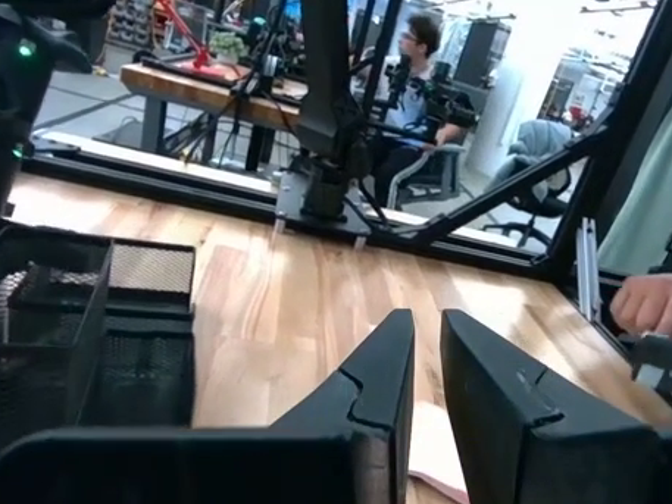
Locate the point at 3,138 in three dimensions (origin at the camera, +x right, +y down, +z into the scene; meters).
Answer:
(-0.191, -0.066, 0.297)

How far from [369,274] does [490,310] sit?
151mm

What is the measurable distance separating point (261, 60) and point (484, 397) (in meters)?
1.629

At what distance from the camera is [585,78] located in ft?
13.090

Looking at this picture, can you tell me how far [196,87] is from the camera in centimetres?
151.1

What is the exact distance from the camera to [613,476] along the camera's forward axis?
0.125ft

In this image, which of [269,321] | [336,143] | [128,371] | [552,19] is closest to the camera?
[128,371]

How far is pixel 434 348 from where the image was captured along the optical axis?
1.484 ft

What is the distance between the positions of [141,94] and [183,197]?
3.444 ft

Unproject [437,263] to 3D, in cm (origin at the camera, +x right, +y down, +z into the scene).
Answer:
(14.1, 1.6, 65.0)

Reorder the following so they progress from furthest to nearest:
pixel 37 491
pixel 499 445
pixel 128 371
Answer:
pixel 128 371, pixel 499 445, pixel 37 491

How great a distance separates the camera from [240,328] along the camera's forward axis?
0.414m

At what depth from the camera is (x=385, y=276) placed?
0.573m

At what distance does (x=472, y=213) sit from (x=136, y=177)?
0.443 meters

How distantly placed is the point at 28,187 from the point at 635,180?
3030 millimetres

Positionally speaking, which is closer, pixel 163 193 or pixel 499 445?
pixel 499 445

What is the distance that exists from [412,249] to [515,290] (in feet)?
0.499

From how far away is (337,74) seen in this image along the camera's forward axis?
572 mm

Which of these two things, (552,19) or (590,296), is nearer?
(590,296)

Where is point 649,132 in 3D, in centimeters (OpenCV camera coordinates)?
(185.1, -70.6, 261.0)

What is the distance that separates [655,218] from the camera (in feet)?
8.359

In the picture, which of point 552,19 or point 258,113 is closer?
point 258,113

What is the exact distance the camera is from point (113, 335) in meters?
0.364
